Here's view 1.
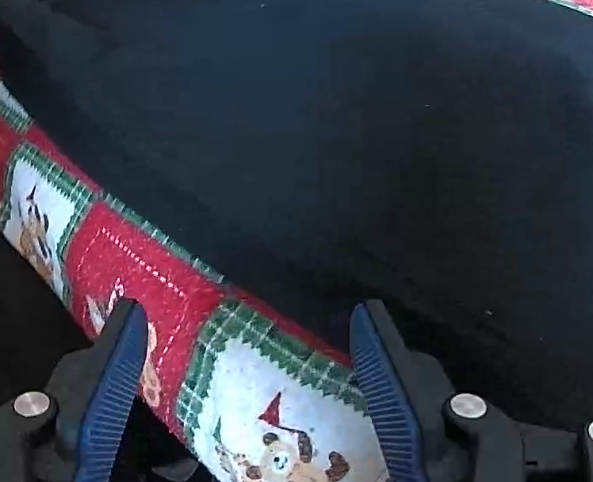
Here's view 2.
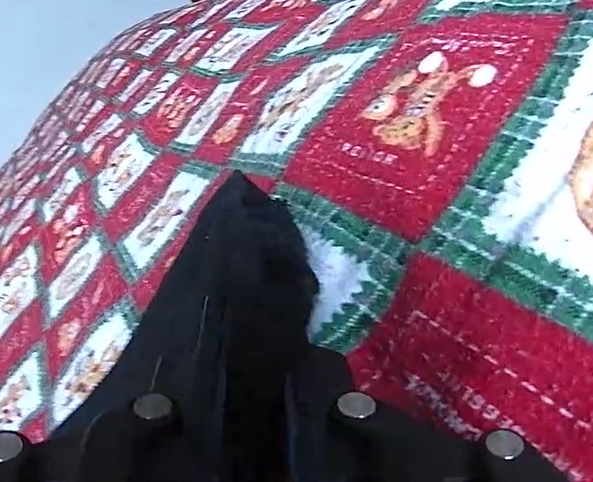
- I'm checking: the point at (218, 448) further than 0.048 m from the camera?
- Yes
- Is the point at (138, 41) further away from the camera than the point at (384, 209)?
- Yes
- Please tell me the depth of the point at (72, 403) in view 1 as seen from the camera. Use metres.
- 0.077 m
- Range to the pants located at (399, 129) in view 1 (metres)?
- 0.161 m
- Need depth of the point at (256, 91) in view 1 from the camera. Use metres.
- 0.188 m
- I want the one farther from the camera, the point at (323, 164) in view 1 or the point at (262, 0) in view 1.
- The point at (262, 0) in view 1
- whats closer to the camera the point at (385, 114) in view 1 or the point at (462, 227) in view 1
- The point at (462, 227) in view 1
